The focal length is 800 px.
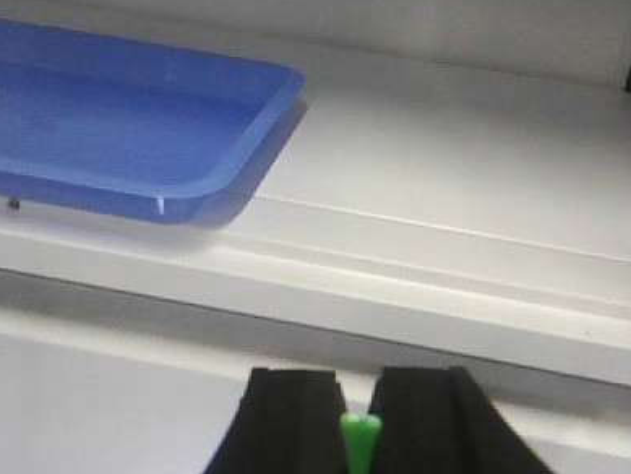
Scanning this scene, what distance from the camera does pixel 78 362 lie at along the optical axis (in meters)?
0.479

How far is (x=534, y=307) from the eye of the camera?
1.363ft

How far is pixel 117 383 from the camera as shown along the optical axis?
47.9 centimetres

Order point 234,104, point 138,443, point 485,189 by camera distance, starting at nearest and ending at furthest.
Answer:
point 138,443 → point 485,189 → point 234,104

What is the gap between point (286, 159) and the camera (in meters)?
0.549

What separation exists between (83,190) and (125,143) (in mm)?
119

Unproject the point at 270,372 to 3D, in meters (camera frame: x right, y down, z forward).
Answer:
(-0.006, 0.020, 0.118)

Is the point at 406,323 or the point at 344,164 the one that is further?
the point at 344,164

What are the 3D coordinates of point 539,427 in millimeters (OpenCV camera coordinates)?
(120, 102, 429)

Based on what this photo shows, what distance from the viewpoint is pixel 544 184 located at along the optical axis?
55.1 cm

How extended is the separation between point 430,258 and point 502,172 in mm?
144

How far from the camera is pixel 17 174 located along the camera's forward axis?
42.8cm

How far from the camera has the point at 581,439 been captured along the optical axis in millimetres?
425

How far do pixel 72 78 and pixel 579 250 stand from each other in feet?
1.334

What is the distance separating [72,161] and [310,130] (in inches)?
6.89

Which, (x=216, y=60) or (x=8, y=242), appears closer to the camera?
(x=8, y=242)

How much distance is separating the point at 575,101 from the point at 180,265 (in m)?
0.433

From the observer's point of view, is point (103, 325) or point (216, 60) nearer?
point (103, 325)

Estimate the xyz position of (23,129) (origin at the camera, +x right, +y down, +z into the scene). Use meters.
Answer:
(-0.192, -0.072, 0.545)

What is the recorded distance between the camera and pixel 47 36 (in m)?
0.646

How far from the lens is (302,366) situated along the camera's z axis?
0.446m

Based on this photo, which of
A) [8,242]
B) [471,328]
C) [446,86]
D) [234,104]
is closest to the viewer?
[471,328]

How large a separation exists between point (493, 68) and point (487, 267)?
387mm
